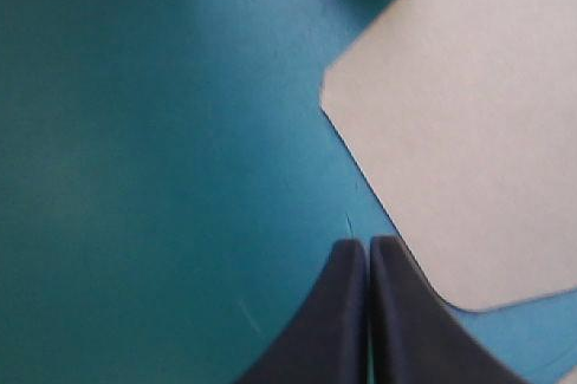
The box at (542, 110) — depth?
About 26 centimetres from the camera.
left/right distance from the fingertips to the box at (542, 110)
Roughly 8 centimetres right for the box at (542, 110).
